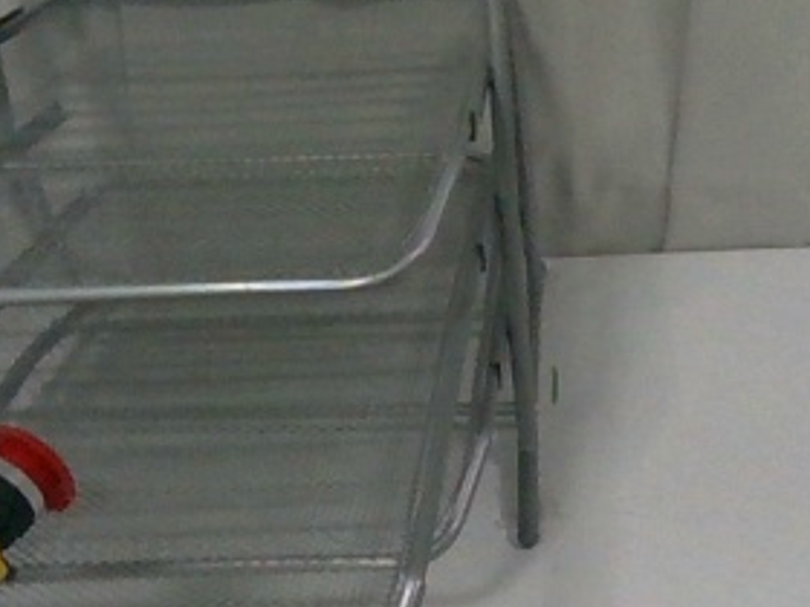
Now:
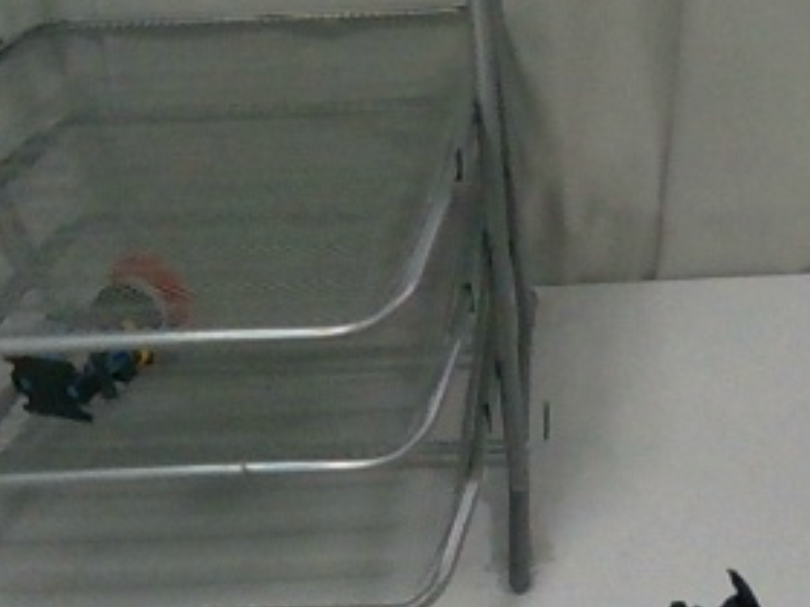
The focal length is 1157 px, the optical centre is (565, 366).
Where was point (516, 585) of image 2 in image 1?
[524, 540]
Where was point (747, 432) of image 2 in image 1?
[751, 397]
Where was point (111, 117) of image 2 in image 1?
[129, 86]
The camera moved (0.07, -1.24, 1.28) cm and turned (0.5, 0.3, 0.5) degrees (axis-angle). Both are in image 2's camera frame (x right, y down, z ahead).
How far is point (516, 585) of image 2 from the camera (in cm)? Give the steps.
In image 1: (524, 540)
Lens distortion: small
Corrected for the turn = (524, 540) rotated by (-0.5, -0.3, -0.5) degrees = (519, 551)
Disparity in y = 551 − 585 = -34 px
Pixels from centre = 551 − 366 = 185 px
Depth = (focal length × move down − pixels from centre × move ahead) ÷ disparity = (1157 × (-1.24) − 185 × 1.28) ÷ (-34) = (-1434.68 − 236.8) ÷ (-34) = -1671.48 ÷ (-34) = 49.2 cm
